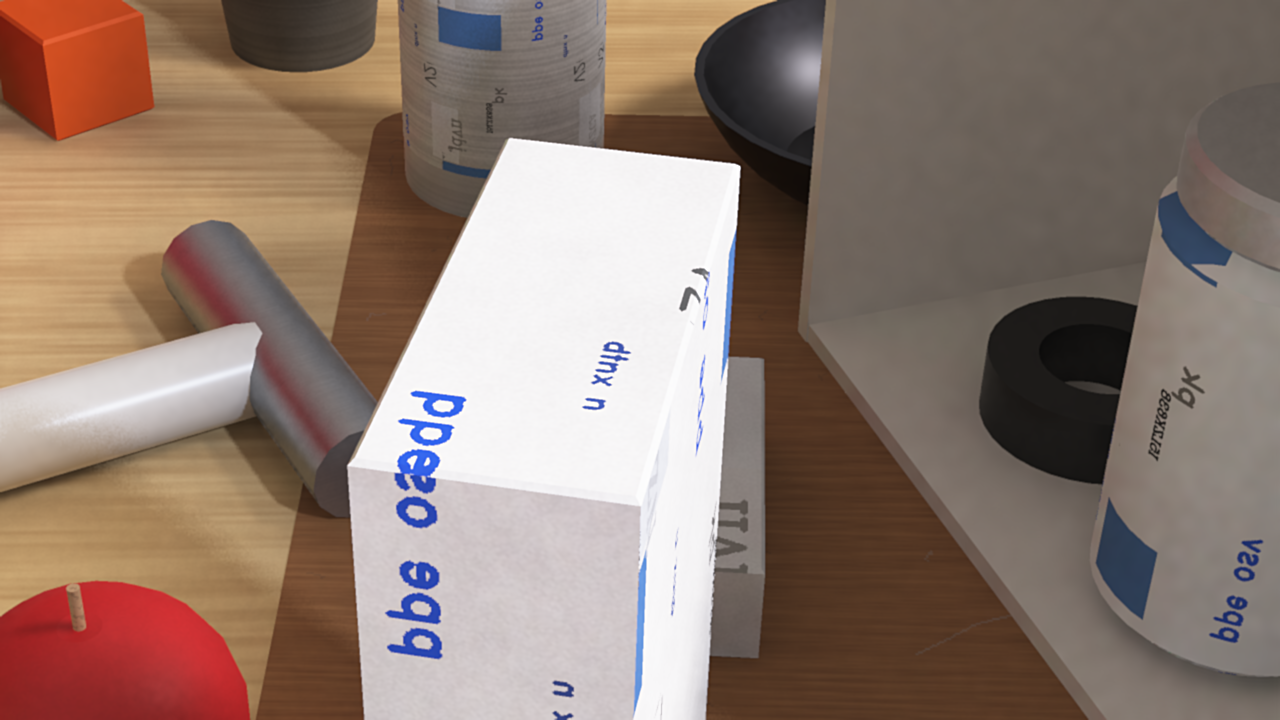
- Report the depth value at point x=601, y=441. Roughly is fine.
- ~27 centimeters
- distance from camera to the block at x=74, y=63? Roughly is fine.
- ~67 centimeters
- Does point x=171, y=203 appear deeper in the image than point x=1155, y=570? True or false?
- true
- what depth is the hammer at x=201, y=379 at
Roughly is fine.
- ~54 centimeters
